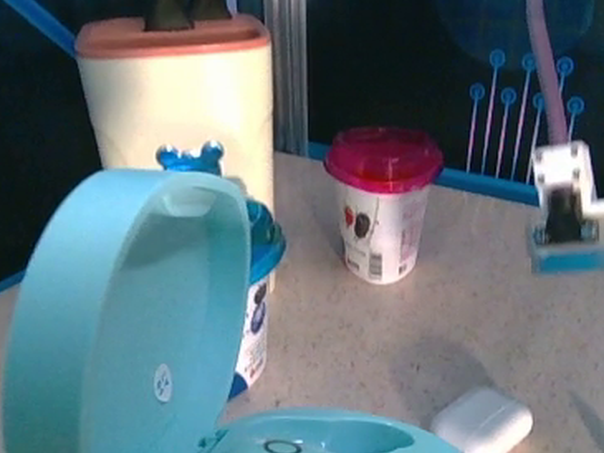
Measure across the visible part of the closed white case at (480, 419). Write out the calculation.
Actual size ~ 4.3 cm
Opposite edges: (458, 397), (511, 450)
Size in pixels = sqrt((511 - 458)**2 + (450 - 397)**2) = 75 px
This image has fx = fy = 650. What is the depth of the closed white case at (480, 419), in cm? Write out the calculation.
Distance from the camera = focal length * actual size / size in pixels = 650 * 4.3 / 75 = 37.3 cm
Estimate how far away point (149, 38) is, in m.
0.44
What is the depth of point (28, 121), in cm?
57.3
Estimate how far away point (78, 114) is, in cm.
61.5
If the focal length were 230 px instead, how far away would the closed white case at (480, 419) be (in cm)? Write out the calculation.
Distance from the camera = focal length * actual size / size in pixels = 230 * 4.3 / 75 = 13.2 cm
